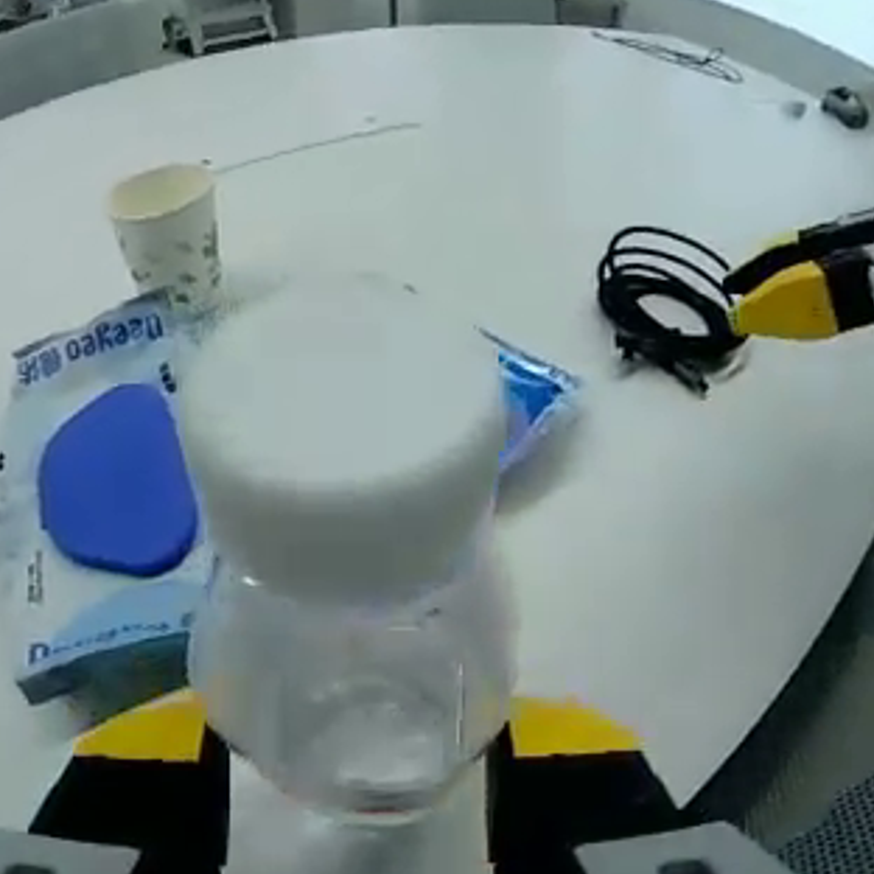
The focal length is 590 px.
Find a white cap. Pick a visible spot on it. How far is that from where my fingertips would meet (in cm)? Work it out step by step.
Where the fingertips would meet: pixel (347, 674), depth ≈ 12.4 cm
White cap: pixel (345, 415), depth ≈ 5.6 cm
Forward = object depth - fingertip depth = 5.6 - 12.4 = -6.8 cm
Right of the fingertips ≈ 0.1 cm
Down from the fingertips ≈ -5.3 cm
Total distance = √(forward² + right² + down²) = √((-6.8)² + 0.1² + (-5.3)²) = 8.6 cm
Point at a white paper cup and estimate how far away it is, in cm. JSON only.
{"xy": [163, 211], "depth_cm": 28.1}
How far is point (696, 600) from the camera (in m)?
0.219
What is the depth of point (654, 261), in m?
0.394
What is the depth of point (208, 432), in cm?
5.6
